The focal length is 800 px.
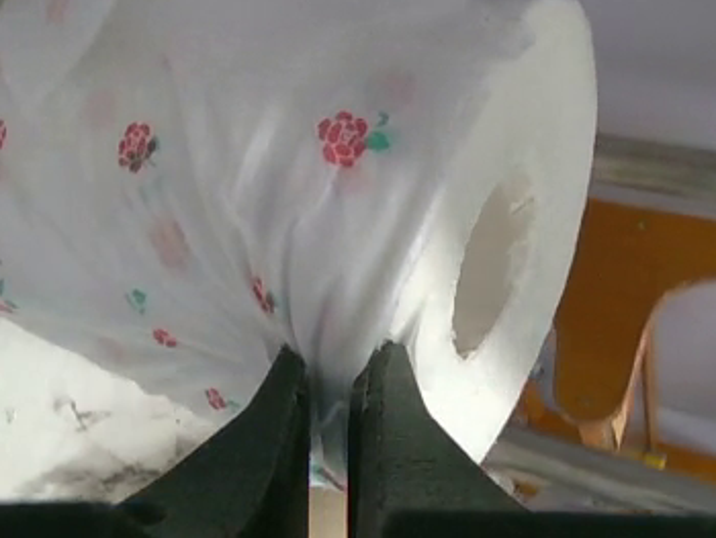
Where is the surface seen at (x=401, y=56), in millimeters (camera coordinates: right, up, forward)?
(7, 35, 132)

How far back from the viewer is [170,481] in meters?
0.084

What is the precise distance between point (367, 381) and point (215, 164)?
4.5 cm

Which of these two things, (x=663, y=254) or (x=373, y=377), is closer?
(x=373, y=377)

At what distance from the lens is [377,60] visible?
13.2 centimetres

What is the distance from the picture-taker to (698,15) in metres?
0.348

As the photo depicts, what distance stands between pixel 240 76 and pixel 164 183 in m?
0.023

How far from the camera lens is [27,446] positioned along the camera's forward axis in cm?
32.4

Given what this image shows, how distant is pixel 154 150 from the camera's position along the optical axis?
0.467 ft

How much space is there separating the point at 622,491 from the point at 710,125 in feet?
0.663

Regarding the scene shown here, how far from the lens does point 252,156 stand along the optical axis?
131 millimetres

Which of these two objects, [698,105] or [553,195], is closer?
[553,195]

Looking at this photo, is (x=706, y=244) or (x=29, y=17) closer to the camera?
(x=29, y=17)

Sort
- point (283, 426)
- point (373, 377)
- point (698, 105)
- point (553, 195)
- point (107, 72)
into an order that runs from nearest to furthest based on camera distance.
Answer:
point (283, 426), point (373, 377), point (107, 72), point (553, 195), point (698, 105)

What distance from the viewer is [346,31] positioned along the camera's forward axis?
137 millimetres

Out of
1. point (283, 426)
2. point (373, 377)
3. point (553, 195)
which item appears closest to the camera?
point (283, 426)

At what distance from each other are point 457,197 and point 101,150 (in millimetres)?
67

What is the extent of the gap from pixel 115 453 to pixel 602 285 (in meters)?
0.303

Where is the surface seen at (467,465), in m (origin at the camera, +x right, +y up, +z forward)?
(0.012, -0.021, 0.087)

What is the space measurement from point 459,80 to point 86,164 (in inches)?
2.82

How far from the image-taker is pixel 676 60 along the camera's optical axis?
1.250ft

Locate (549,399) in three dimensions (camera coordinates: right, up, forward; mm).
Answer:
(114, -78, 477)

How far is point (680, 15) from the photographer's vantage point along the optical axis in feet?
1.159
